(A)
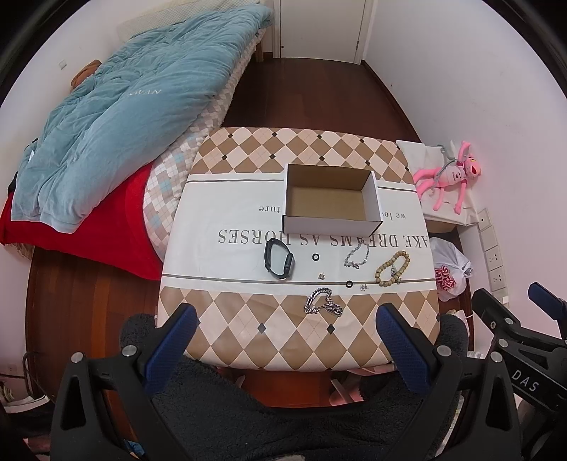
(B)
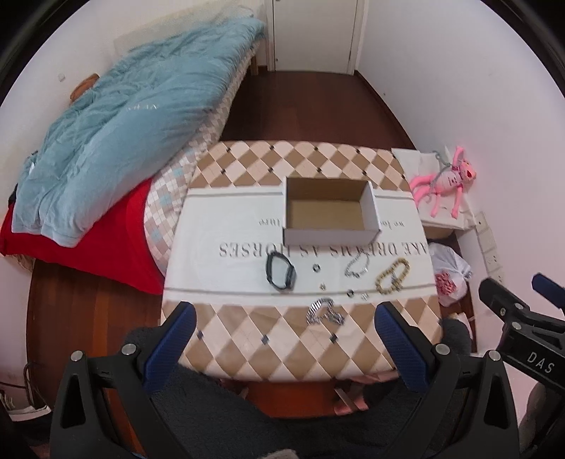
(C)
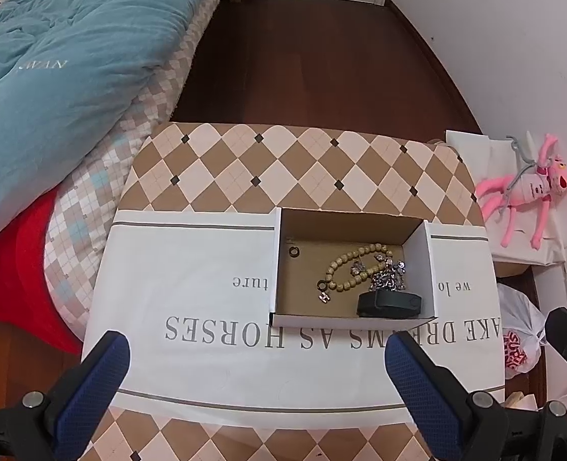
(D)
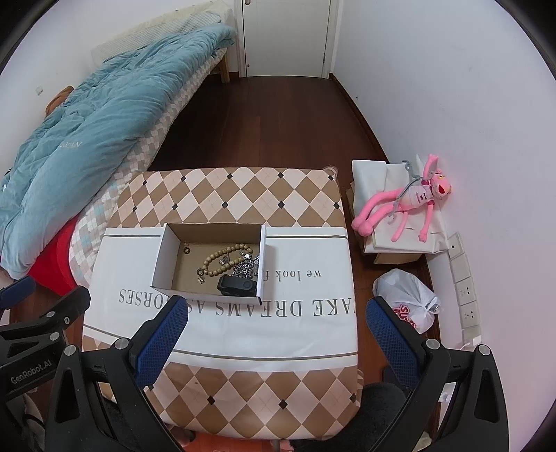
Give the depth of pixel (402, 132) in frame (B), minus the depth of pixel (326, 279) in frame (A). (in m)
0.83
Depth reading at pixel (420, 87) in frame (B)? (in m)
0.87
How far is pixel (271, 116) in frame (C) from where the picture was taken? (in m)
1.14
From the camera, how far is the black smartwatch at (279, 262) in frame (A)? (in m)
0.40
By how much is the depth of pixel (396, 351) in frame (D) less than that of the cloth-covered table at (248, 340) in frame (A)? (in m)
0.27
